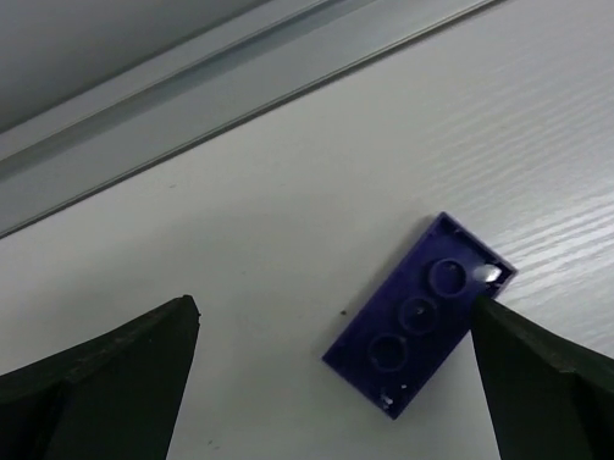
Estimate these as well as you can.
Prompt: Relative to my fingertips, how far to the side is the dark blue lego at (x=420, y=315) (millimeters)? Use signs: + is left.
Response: -30

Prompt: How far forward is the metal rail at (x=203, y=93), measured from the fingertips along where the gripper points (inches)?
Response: 3.4

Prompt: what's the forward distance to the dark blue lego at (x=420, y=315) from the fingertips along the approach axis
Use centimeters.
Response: 0.7

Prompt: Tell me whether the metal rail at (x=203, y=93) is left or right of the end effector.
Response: left

